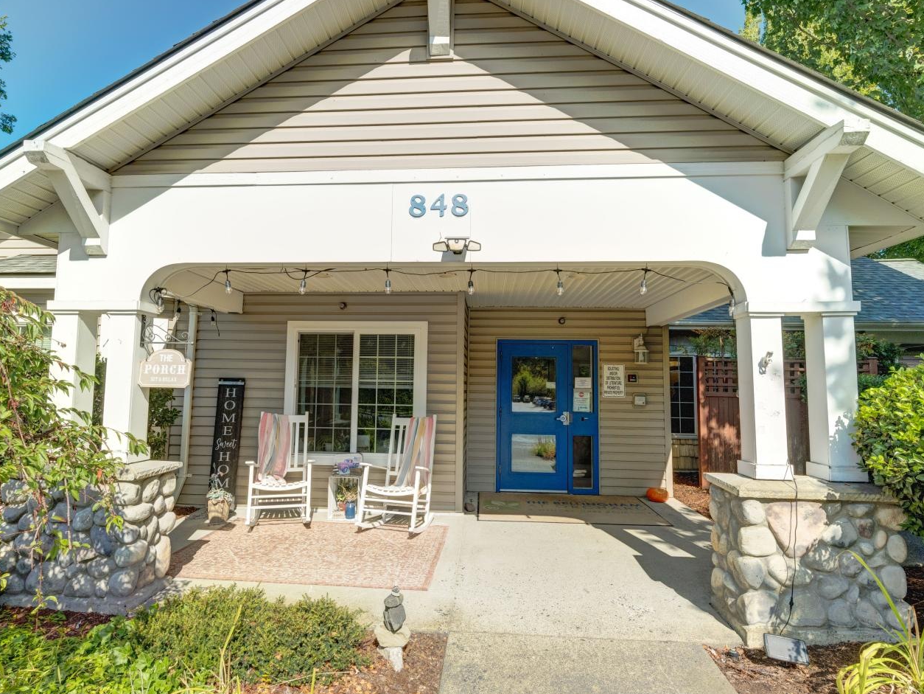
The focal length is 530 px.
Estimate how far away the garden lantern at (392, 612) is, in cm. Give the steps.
Endpoints: (396, 586), (393, 632)
True size ≈ 26.5 cm
Size in pixels = √((396 − 393)² + (632 − 586)²) = 46 px
Depth = focal length × true size / size in pixels = 530 × 26.5 / 46 = 305.3 cm
